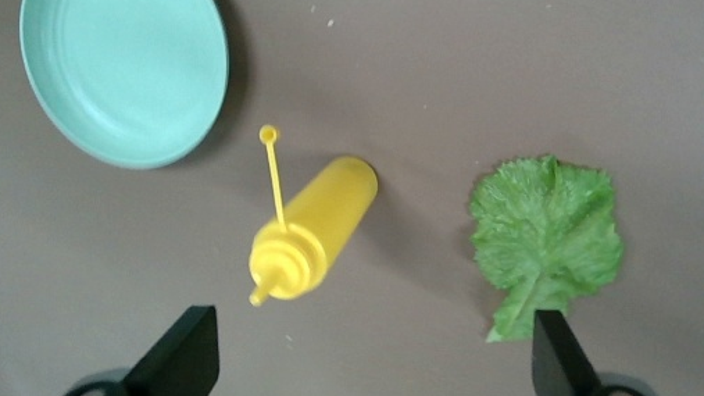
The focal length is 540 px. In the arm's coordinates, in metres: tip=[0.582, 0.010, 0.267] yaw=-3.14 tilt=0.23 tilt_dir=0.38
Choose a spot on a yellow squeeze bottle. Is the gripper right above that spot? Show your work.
Yellow squeeze bottle: at (296, 248)
Where the gripper would land: (472, 133)
Gap right in the image ≈ -0.085 m
Gap up in the image ≈ -0.039 m
Image right, in the arm's axes = (cos(yaw), sin(yaw)) = (cos(-3.14), sin(-3.14)) = (-1.000, -0.002)
Image up, in the arm's axes = (-sin(yaw), cos(yaw)) = (0.002, -1.000)
Move = gap right · image right + gap up · image up = -0.085 · (-1.000, -0.002) + (-0.039) · (0.002, -1.000) = (0.085, 0.039) m
Target = tip + move = (0.582, 0.010) + (0.085, 0.039) = (0.667, 0.049) m
Length of the move = √(0.085² + 0.039²) = 0.094 m
Lined up (within 0.02 m)? 0.094 ≥ 0.02, so no
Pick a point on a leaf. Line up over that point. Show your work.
Leaf: at (546, 241)
Where the gripper would land: (472, 133)
Gap right in the image ≈ 0.060 m
Gap up in the image ≈ -0.079 m
Image right, in the arm's axes = (cos(yaw), sin(yaw)) = (cos(-3.14), sin(-3.14)) = (-1.000, -0.002)
Image up, in the arm's axes = (-sin(yaw), cos(yaw)) = (0.002, -1.000)
Move = gap right · image right + gap up · image up = 0.060 · (-1.000, -0.002) + (-0.079) · (0.002, -1.000) = (-0.060, 0.079) m
Target = tip + move = (0.582, 0.010) + (-0.060, 0.079) = (0.522, 0.089) m
Length of the move = √((-0.060)² + 0.079²) = 0.099 m
Lined up before moving (within 0.02 m)? 0.099 ≥ 0.02, so no
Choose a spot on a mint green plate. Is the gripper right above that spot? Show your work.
Mint green plate: at (124, 46)
Where the gripper would land: (472, 133)
Gap right in the image ≈ -0.305 m
Gap up in the image ≈ 0.068 m
Image right, in the arm's axes = (cos(yaw), sin(yaw)) = (cos(-3.14), sin(-3.14)) = (-1.000, -0.002)
Image up, in the arm's axes = (-sin(yaw), cos(yaw)) = (0.002, -1.000)
Move = gap right · image right + gap up · image up = -0.305 · (-1.000, -0.002) + 0.068 · (0.002, -1.000) = (0.305, -0.067) m
Target = tip + move = (0.582, 0.010) + (0.305, -0.067) = (0.887, -0.057) m
Length of the move = √(0.305² + (-0.067)²) = 0.312 m
Lined up (within 0.02 m)? 0.312 ≥ 0.02, so no
